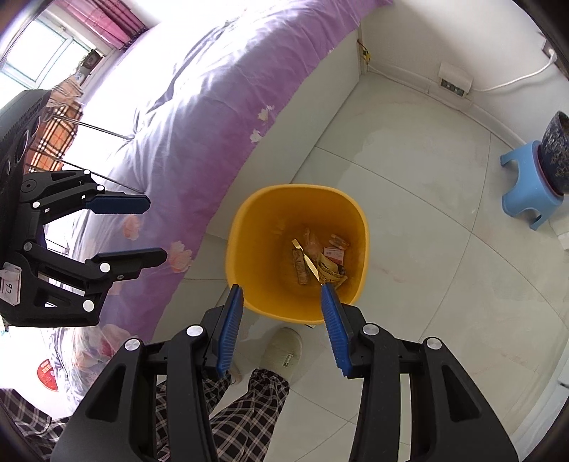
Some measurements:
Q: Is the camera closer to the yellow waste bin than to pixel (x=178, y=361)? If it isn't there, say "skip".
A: No
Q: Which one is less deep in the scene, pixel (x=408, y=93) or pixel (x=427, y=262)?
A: Pixel (x=427, y=262)
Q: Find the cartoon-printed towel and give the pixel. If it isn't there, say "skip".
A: skip
